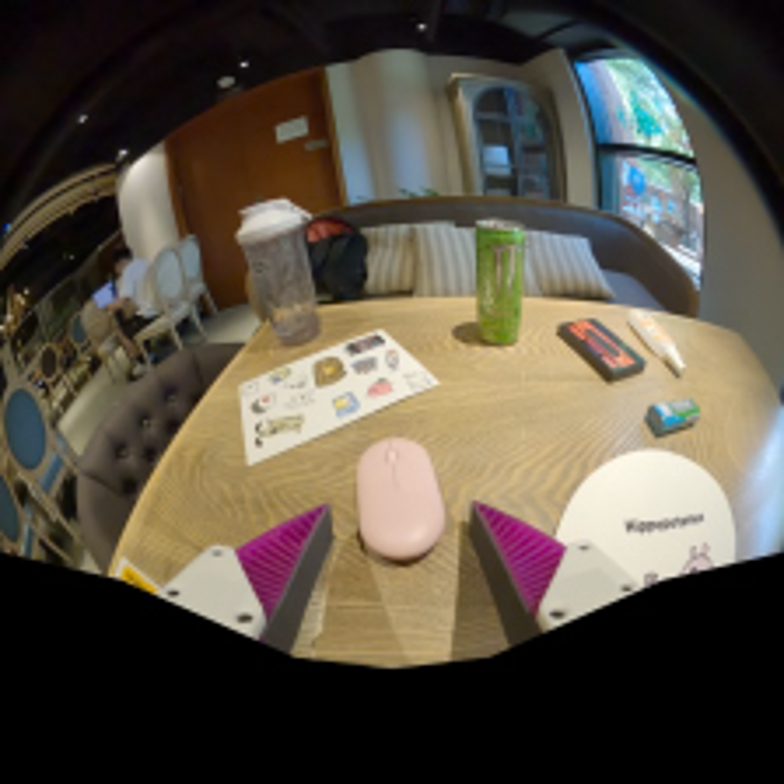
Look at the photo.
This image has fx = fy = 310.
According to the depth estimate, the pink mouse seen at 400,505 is 19.6 cm from the camera.
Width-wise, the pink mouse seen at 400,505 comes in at 5.6 cm.
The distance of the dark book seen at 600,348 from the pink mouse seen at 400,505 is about 30.6 cm.
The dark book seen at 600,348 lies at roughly 31.3 cm from the camera.
